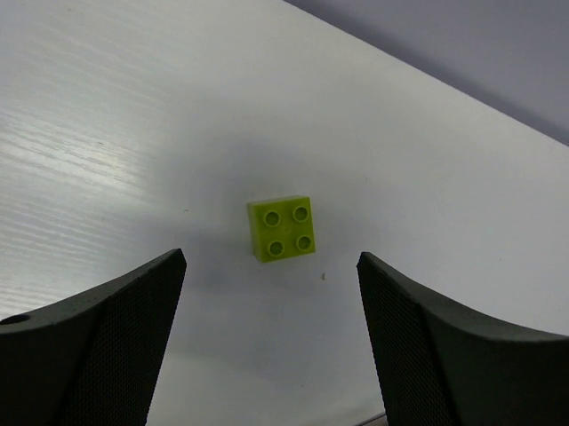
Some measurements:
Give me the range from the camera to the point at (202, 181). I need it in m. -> Approximately 0.188 metres.
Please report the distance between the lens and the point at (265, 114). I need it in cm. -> Approximately 19.4 centimetres.
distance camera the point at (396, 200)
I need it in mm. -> Approximately 226 millimetres.
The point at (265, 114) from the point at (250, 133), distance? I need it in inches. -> Approximately 0.5 inches.
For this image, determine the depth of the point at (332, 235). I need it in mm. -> Approximately 215 millimetres.
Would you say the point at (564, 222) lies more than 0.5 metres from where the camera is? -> No.
